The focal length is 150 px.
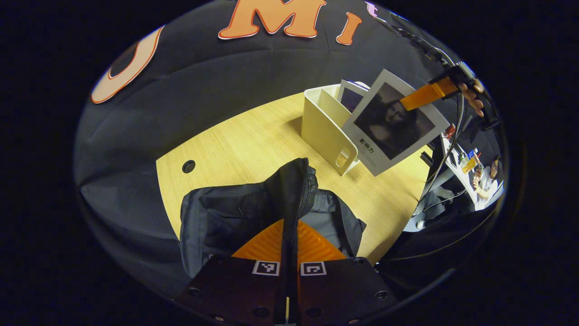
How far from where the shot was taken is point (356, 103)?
35.2 centimetres

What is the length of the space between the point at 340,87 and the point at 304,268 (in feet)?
1.55

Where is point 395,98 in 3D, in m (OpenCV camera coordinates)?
(0.190, -0.134, 0.177)

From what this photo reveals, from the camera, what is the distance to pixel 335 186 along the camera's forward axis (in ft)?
1.32

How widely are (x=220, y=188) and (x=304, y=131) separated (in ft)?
1.08

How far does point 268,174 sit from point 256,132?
0.20 m

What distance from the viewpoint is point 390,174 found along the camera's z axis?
43.6 centimetres

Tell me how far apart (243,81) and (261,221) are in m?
0.49

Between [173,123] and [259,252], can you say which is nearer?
[259,252]

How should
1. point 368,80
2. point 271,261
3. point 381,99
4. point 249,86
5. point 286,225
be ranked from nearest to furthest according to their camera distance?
point 271,261 → point 286,225 → point 381,99 → point 249,86 → point 368,80

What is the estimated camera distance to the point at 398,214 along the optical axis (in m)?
0.35

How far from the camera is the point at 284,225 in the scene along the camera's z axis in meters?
0.12

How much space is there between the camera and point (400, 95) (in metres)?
0.17

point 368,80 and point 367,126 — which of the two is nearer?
point 367,126

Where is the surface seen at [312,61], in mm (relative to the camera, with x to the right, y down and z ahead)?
(109, -519, 479)

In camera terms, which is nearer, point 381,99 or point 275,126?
point 381,99

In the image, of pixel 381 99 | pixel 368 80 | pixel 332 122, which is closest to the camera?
pixel 381 99

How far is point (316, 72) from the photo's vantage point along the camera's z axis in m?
0.56

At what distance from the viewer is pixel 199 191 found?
0.30 m

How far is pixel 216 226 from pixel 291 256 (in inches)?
10.69

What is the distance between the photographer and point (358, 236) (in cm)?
29.8

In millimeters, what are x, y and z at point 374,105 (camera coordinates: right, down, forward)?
(170, -133, 226)

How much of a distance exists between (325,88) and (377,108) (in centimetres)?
22.7
